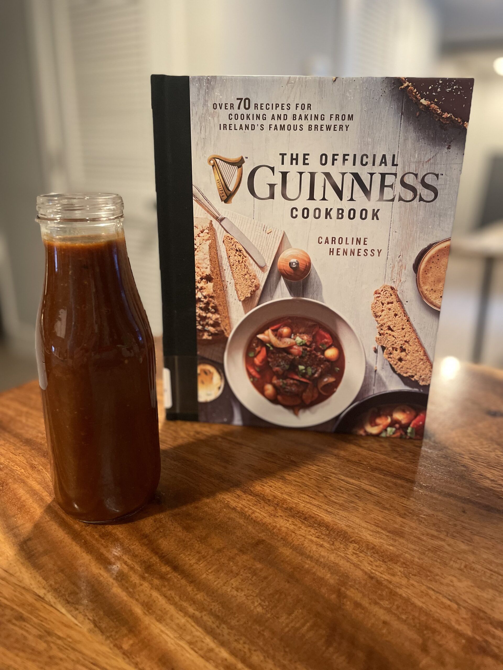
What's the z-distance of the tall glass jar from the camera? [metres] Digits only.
0.411

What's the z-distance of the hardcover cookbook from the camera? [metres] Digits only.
0.504

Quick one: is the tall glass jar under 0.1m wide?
Yep.

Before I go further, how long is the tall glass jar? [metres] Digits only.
0.190

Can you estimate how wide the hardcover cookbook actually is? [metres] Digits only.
0.200

